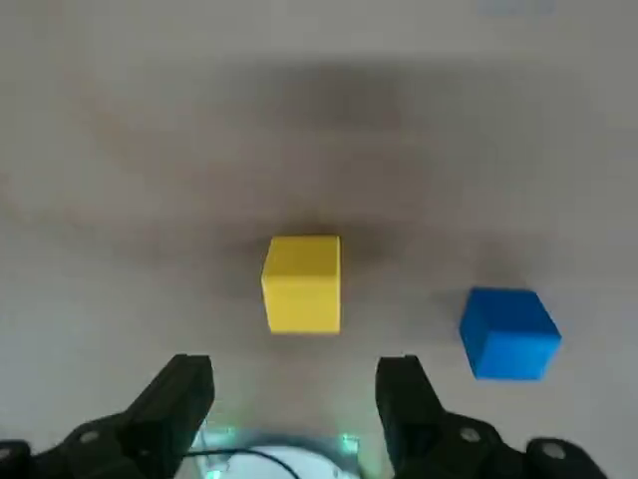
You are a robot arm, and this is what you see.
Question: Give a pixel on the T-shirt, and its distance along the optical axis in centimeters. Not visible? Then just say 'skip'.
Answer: skip

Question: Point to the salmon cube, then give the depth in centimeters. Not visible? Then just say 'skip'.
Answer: skip

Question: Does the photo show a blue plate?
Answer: no

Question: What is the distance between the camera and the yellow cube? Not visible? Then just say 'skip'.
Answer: 24.2 centimetres

